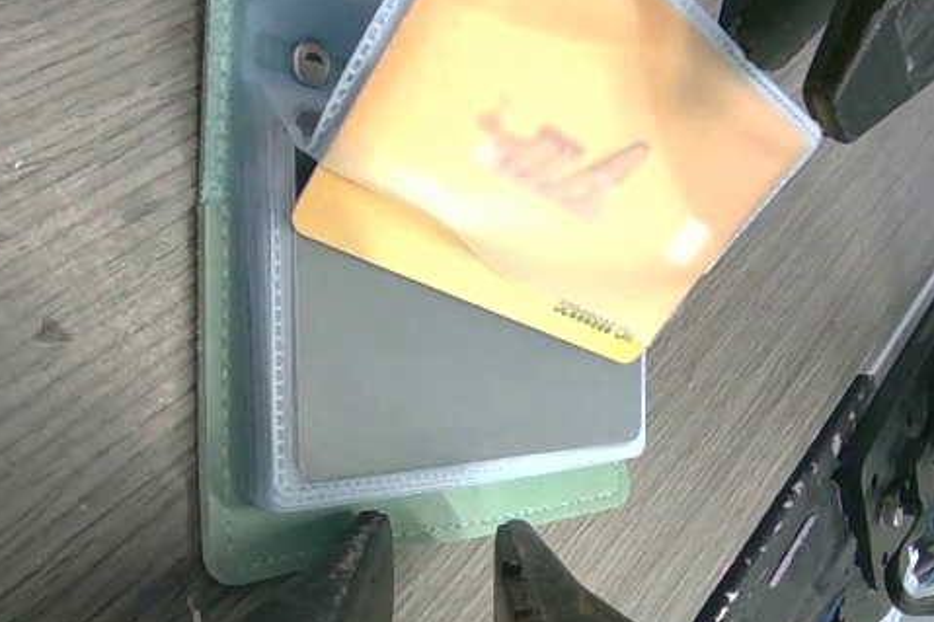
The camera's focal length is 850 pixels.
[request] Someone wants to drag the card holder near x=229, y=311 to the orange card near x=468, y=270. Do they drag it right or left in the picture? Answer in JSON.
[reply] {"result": "right"}
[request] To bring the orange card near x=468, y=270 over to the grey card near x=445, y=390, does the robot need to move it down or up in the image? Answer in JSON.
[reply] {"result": "down"}
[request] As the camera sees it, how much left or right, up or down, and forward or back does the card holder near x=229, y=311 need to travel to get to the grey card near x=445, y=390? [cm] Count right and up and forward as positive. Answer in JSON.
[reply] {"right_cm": 3.2, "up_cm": -1.1, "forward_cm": 1.9}
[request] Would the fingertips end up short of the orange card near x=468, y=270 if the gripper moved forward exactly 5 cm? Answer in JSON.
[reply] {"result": false}
